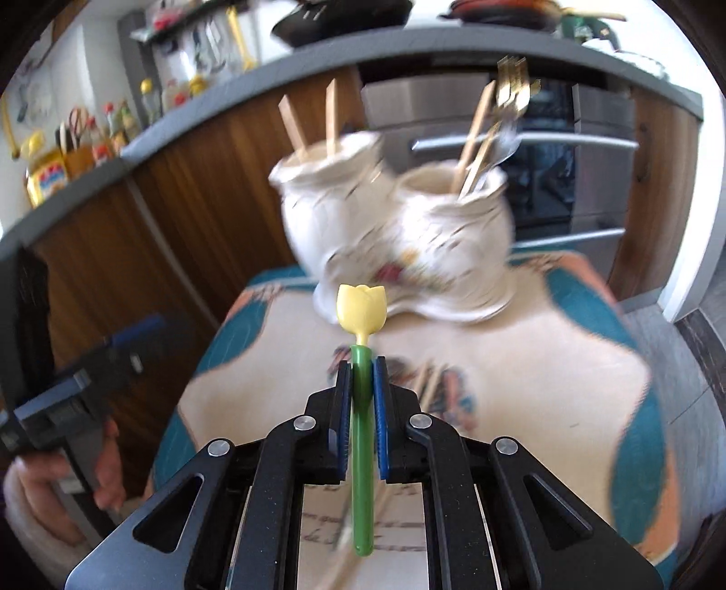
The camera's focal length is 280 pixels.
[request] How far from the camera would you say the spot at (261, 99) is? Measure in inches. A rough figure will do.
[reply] 13 in
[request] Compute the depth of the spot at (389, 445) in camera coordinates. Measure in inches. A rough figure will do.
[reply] 3 in
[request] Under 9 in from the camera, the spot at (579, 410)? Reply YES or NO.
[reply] YES
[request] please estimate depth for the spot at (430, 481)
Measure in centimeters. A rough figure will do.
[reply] 6 cm
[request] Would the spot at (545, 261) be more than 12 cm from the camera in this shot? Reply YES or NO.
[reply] YES
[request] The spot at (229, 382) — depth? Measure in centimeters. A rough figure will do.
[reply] 24 cm
